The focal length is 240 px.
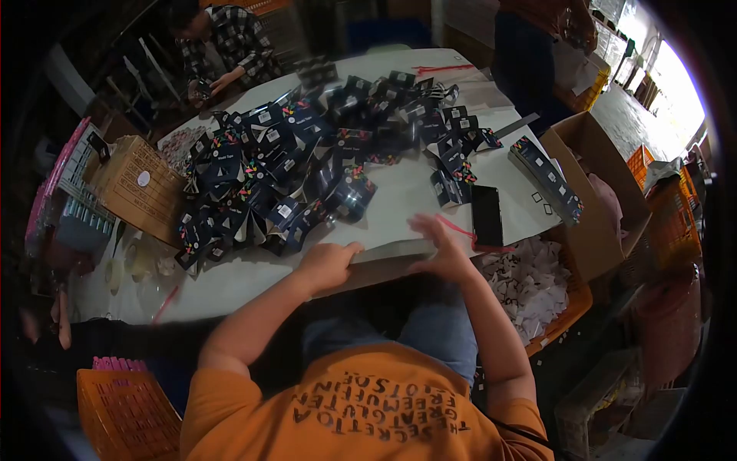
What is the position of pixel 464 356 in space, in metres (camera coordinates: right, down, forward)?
(0.221, 0.261, 0.421)

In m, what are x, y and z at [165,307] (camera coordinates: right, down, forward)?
(-0.584, 0.216, 0.494)

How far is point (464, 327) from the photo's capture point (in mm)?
447

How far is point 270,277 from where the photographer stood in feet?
1.694

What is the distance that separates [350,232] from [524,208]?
17.50 inches

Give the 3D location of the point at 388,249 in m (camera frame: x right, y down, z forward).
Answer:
(0.049, 0.026, 0.418)

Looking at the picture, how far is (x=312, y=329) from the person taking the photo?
0.539m

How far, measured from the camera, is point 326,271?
1.250 ft

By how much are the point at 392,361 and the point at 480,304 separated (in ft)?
0.576

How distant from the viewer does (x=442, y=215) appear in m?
0.502

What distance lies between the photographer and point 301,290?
14.34 inches

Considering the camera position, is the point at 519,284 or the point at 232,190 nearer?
the point at 232,190

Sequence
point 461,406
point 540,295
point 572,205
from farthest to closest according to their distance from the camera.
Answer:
point 540,295
point 572,205
point 461,406

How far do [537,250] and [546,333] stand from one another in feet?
1.099

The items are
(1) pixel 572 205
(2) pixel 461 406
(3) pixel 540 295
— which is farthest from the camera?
(3) pixel 540 295

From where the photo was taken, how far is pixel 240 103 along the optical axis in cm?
73.9

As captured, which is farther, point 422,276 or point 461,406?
point 422,276

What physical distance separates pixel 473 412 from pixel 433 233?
0.302 metres

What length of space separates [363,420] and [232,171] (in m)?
0.508

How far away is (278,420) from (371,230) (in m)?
0.411

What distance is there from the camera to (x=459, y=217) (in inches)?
19.76

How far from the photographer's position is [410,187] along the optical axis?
1.784 ft
